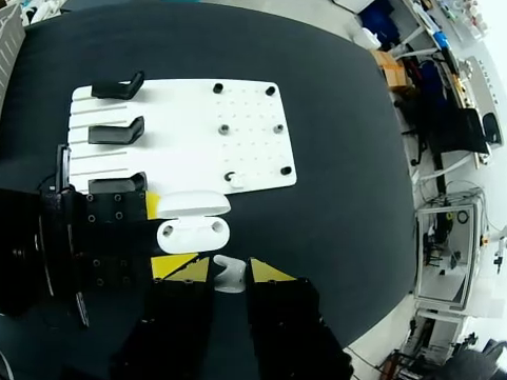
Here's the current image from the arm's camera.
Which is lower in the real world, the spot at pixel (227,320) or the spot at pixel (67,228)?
spot at pixel (227,320)
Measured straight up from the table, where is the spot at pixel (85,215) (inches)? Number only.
4.7
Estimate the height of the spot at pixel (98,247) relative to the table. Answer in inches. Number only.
4.6
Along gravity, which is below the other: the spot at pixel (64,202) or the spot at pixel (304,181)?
spot at pixel (304,181)
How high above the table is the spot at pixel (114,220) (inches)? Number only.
4.6
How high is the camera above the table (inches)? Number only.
10.6
